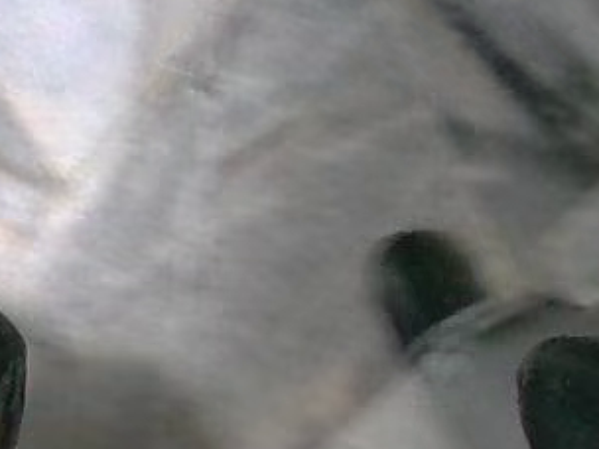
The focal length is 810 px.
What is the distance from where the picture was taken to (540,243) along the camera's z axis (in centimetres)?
62.4

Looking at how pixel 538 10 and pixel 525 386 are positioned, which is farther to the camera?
pixel 538 10

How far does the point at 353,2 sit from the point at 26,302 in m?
0.360

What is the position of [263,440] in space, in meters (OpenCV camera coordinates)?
(-0.029, 0.177, 0.646)

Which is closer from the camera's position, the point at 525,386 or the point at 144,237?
the point at 525,386

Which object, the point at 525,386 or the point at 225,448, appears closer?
the point at 525,386

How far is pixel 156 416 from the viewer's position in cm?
65.8

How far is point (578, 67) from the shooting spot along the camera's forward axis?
0.621 m

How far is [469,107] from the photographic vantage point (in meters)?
0.630

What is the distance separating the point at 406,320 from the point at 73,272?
0.277m

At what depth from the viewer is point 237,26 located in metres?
0.651

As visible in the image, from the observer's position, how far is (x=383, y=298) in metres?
0.638

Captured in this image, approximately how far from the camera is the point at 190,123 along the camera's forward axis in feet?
2.150

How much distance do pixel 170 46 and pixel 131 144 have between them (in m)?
0.084

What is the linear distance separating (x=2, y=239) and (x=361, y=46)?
335 millimetres

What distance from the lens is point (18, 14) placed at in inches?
26.55

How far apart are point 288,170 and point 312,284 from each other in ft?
0.302

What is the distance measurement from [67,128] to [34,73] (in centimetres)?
5.4

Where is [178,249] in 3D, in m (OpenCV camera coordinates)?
(-0.098, 0.021, 0.656)

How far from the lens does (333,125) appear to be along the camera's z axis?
0.642m

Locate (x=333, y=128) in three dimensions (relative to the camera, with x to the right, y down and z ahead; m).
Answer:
(0.026, -0.073, 0.642)
